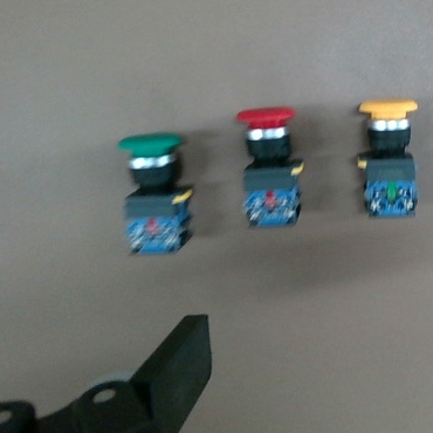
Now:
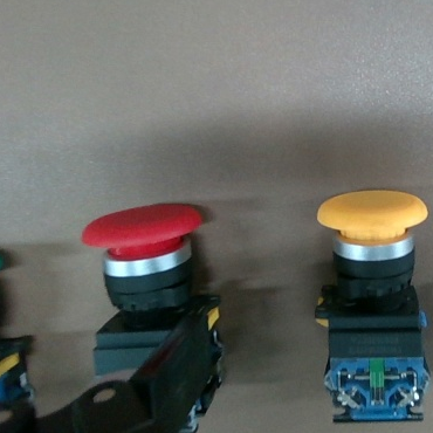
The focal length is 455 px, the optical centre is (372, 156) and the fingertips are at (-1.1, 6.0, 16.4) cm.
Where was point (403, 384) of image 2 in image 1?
[405, 196]
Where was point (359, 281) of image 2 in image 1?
[382, 140]
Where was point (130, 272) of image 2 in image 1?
[262, 137]
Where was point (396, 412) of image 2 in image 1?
[401, 212]
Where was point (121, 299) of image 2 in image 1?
[256, 151]
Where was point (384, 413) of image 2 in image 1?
[395, 213]
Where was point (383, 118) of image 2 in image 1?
[392, 59]
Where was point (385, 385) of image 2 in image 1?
[396, 197]
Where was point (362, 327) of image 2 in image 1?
[384, 165]
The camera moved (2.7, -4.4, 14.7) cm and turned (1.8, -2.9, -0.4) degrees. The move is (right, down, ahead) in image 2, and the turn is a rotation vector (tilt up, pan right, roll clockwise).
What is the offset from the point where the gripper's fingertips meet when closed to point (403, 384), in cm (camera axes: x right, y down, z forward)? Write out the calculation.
In image 1: (405, 196)
Lens distortion: small
Corrected for the turn = (405, 196) rotated by (-1.8, 2.9, 0.4) degrees = (428, 211)
Shift in y = 211 − 384 = -173 px
Pixels from centre = 211 − 156 = 55 px
Depth = (focal length × move down − pixels from centre × move ahead) / shift = (455 × (-4.4) − 55 × 14.7) / (-173) = (-2002 − 808.5) / (-173) = -2810.5 / (-173) = 16.2 cm
Right of the camera = (x − centre x) × depth / focal length = (403 − 372) × 16.2 / 455 = 1.1 cm
Down from the camera = (y − centre y) × depth / focal length = (384 − 156) × 16.2 / 455 = 8.1 cm
Offset = (right, down, depth) − fingertips = (1.1, 8.1, 16.2) − (-1.1, 6.0, 16.4) = (2.2, 2.1, -0.2) cm
Is that point where the fingertips would close? no
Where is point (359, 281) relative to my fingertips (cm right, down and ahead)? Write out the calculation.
In image 1: (382, 140)
Lens distortion: small
Corrected for the turn = (382, 140) rotated by (-1.8, 2.9, 0.4) degrees = (405, 154)
Shift in y = 154 − 281 = -127 px
Pixels from centre = 154 − 156 = -2 px
Depth = (focal length × move down − pixels from centre × move ahead) / shift = (455 × (-4.4) − (-2) × 14.7) / (-127) = (-2002 − (-29.4)) / (-127) = -1972.6 / (-127) = 15.5 cm
Right of the camera = (x − centre x) × depth / focal length = (359 − 372) × 15.5 / 455 = -0.4 cm
Down from the camera = (y − centre y) × depth / focal length = (281 − 156) × 15.5 / 455 = 4.3 cm
Offset = (right, down, depth) − fingertips = (-0.4, 4.3, 15.5) − (-1.1, 6.0, 16.4) = (0.7, -1.7, -0.9) cm
Is that point where the fingertips would close? maybe
